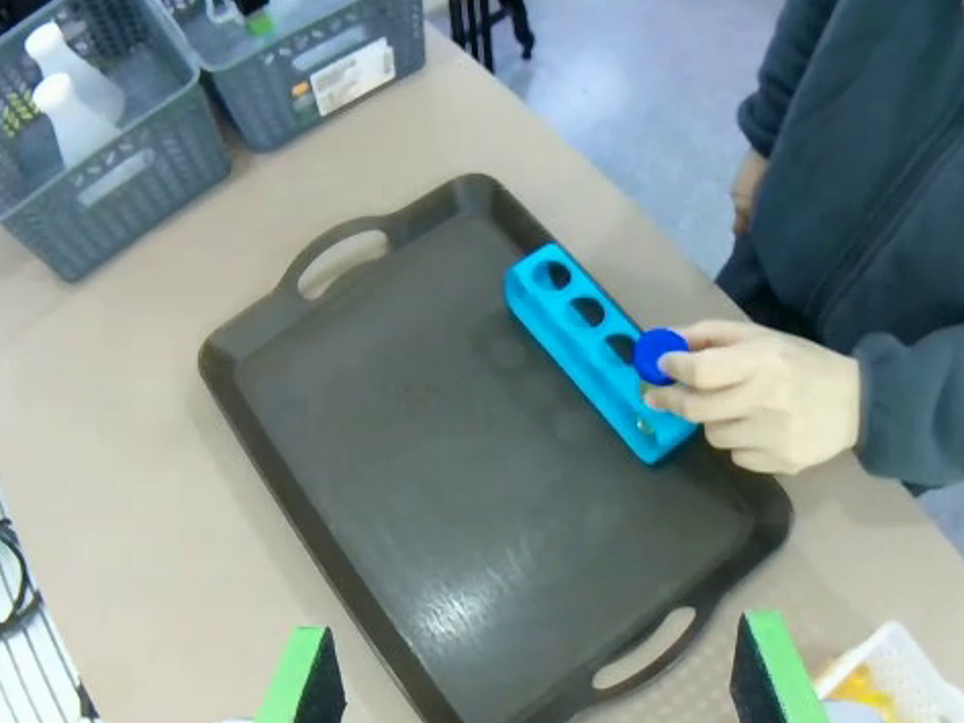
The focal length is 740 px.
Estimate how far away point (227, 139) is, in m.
0.660
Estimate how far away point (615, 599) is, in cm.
49.4
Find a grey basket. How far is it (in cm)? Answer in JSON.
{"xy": [78, 217], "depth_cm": 54.6}
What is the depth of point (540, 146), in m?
0.643
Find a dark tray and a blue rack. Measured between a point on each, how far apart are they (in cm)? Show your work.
Dark tray: pixel (505, 550), depth ~ 50.8 cm
Blue rack: pixel (562, 309), depth ~ 51.0 cm
Difference across the image ~ 17.1 cm
Depth difference = 51.0 - 50.8 = 0.2 cm
Distance = sqrt(difference across the image**2 + depth difference**2) = sqrt(17.1**2 + 0.2**2) = 17.1 cm
